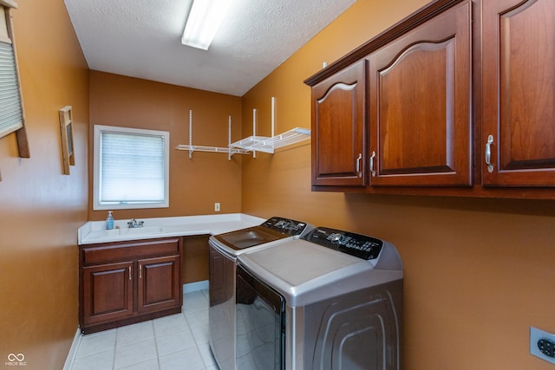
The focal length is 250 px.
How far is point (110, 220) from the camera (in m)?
2.73
